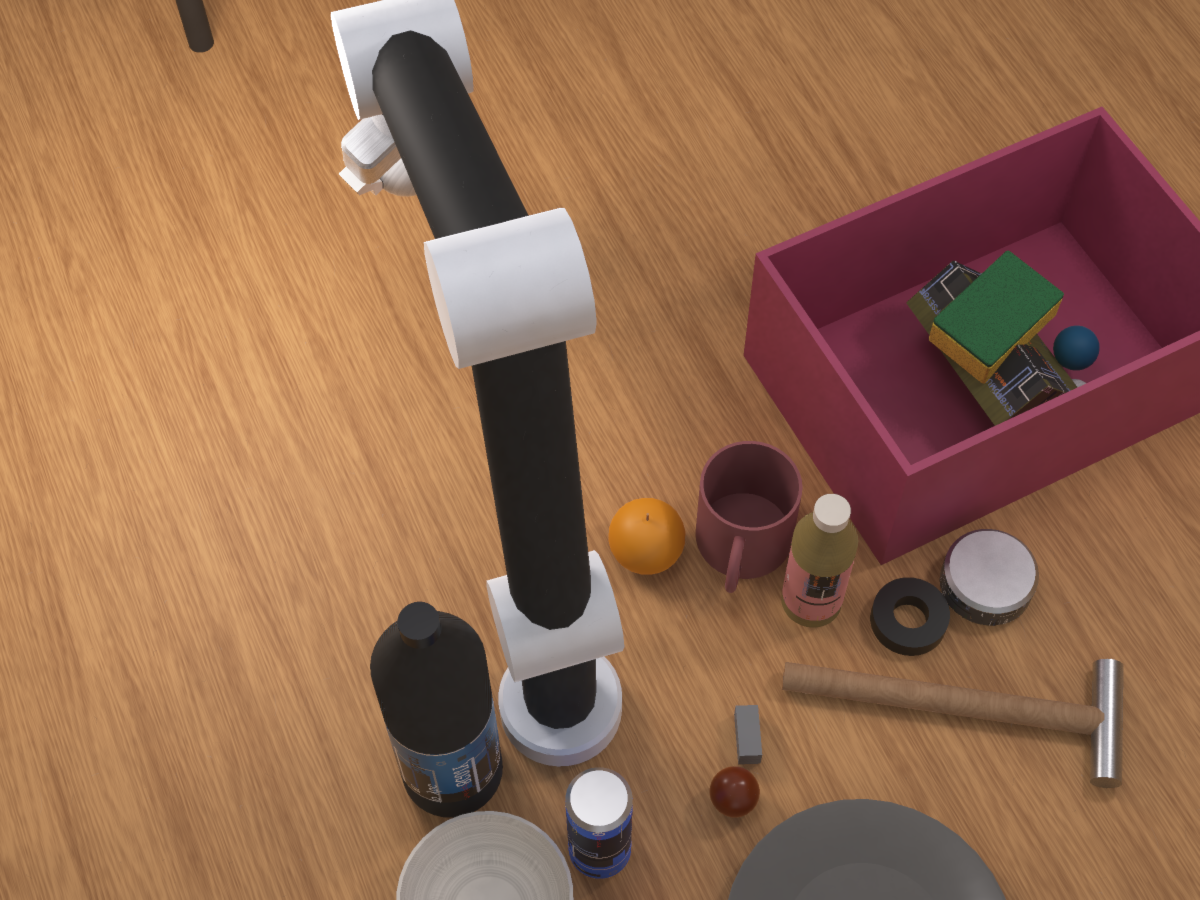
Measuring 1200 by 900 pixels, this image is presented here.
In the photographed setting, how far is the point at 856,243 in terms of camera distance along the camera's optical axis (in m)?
1.65

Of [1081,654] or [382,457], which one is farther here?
[382,457]

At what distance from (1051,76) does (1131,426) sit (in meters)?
0.48

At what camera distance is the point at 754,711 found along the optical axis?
1532 millimetres

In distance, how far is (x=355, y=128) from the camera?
1461mm

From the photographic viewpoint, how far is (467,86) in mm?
1328

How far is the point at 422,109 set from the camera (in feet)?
3.98

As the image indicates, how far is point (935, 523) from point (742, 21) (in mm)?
670

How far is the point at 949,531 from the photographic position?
164.0cm

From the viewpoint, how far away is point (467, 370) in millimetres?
1735

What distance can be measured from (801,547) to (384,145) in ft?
1.60

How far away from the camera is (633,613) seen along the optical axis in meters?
1.60

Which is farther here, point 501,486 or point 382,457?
point 382,457

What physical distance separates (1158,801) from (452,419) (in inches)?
28.87

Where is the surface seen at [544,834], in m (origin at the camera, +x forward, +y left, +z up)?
(1.453, 0.046, -0.318)

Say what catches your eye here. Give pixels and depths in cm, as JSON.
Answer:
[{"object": "block", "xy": [748, 734], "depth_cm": 152.2}]

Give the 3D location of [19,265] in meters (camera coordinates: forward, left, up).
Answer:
(1.802, 0.596, 0.189)

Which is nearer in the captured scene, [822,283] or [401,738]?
[401,738]
